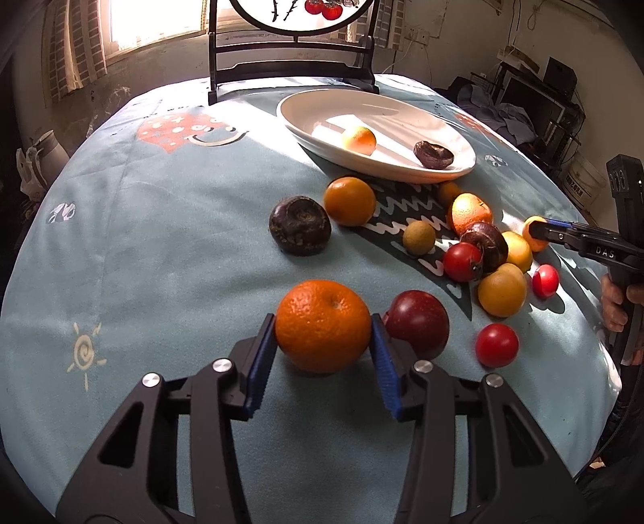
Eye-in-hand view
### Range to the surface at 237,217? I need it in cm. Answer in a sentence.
Seen from the camera, the surface at 237,217 lies at a depth of 18.1 cm.

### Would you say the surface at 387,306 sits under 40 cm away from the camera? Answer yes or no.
yes

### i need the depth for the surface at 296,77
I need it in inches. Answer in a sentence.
The camera sees the surface at 296,77 at a depth of 19.9 in.

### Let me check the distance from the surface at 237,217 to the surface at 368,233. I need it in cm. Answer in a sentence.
The surface at 237,217 and the surface at 368,233 sit about 10.2 cm from each other.

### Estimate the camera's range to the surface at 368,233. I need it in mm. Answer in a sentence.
Seen from the camera, the surface at 368,233 lies at a depth of 190 mm.

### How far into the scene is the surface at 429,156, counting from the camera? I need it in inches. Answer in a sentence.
In camera coordinates, the surface at 429,156 has a depth of 9.4 in.

